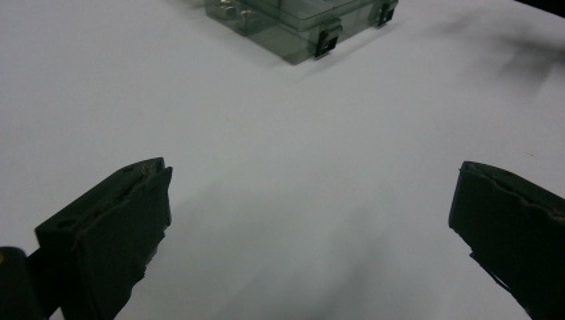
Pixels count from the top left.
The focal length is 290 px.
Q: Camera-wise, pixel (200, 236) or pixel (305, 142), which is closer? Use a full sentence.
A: Looking at pixel (200, 236) and pixel (305, 142), what sits nearer the lens is pixel (200, 236).
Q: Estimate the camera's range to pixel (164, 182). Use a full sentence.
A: Along the camera's viewing axis, pixel (164, 182) is 86 mm out.
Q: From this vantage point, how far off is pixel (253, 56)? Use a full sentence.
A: From where the picture was taken, pixel (253, 56) is about 262 mm away.
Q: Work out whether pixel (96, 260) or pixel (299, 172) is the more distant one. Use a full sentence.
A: Comparing pixel (299, 172) and pixel (96, 260), the more distant object is pixel (299, 172).
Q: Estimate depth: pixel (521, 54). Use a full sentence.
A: The depth at pixel (521, 54) is 340 mm.
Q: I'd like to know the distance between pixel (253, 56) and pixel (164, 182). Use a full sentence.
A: The Euclidean distance from pixel (253, 56) to pixel (164, 182) measures 202 mm.
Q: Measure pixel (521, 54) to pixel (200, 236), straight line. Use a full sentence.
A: Pixel (521, 54) and pixel (200, 236) sit about 414 mm from each other.
